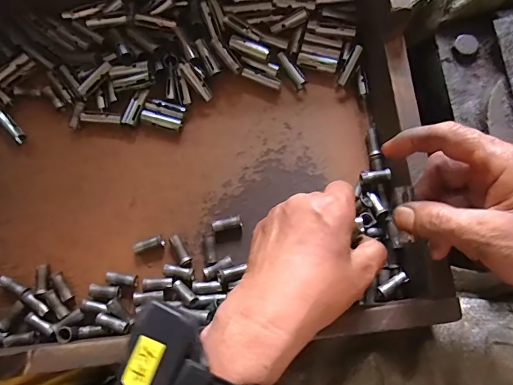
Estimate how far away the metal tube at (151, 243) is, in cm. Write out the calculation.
Endpoints: (133, 248), (164, 240)
True size ≈ 2.8 cm
Size in pixels = √((164 - 133)² + (248 - 240)²) = 32 px
Focal length ≈ 410 px
Depth = focal length × true size / size in pixels = 410 × 2.8 / 32 = 35.9 cm
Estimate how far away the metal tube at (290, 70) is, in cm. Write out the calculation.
Endpoints: (279, 52), (303, 86)
True size ≈ 3.9 cm
Size in pixels = √((303 - 279)² + (86 - 52)²) = 42 px
Depth = focal length × true size / size in pixels = 410 × 3.9 / 42 = 38.1 cm
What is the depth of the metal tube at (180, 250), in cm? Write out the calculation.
Endpoints: (171, 236), (188, 267)
True size ≈ 3.0 cm
Size in pixels = √((188 - 171)² + (267 - 236)²) = 35 px
Depth = focal length × true size / size in pixels = 410 × 3.0 / 35 = 35.1 cm
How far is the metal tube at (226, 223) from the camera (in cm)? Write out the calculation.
Endpoints: (211, 226), (241, 221)
True size ≈ 2.7 cm
Size in pixels = √((241 - 211)² + (226 - 221)²) = 30 px
Depth = focal length × true size / size in pixels = 410 × 2.7 / 30 = 36.9 cm
